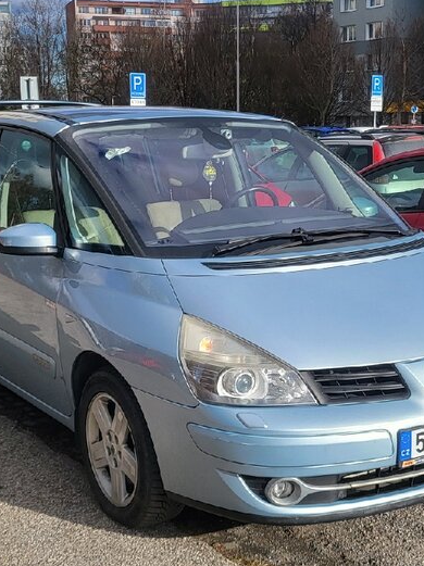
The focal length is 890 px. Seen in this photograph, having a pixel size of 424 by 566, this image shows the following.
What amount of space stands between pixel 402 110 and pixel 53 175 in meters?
43.6

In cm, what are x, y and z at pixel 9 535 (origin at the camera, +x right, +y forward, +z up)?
(-88, 380, -109)

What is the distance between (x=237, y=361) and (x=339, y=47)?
45817mm

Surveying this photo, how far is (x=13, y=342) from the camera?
4656 millimetres

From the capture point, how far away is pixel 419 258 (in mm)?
4071

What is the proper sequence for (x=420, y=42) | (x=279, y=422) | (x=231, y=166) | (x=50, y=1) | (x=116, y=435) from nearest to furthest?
(x=279, y=422), (x=116, y=435), (x=231, y=166), (x=420, y=42), (x=50, y=1)

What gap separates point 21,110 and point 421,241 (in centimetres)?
259

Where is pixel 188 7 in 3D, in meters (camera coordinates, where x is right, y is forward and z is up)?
(-1.61, 62.90, 19.01)

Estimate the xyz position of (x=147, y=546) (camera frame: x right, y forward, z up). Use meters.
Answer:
(-0.27, 3.63, -1.10)

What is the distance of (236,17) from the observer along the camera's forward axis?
5136 centimetres

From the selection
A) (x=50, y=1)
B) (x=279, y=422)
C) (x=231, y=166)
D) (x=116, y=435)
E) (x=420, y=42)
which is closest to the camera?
(x=279, y=422)

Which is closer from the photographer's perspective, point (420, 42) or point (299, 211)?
point (299, 211)

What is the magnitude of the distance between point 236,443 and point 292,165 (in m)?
2.12

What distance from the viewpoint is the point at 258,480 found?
10.5ft

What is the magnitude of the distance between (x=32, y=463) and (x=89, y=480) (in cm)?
70

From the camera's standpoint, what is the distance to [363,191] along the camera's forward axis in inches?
190

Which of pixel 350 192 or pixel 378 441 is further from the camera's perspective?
pixel 350 192

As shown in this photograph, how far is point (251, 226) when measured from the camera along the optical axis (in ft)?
13.5

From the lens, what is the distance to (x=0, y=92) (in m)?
55.7

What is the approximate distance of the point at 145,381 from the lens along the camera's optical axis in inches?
136

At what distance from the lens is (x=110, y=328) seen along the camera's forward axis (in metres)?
3.68

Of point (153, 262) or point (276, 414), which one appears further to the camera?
point (153, 262)

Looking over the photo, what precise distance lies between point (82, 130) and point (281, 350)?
5.92ft
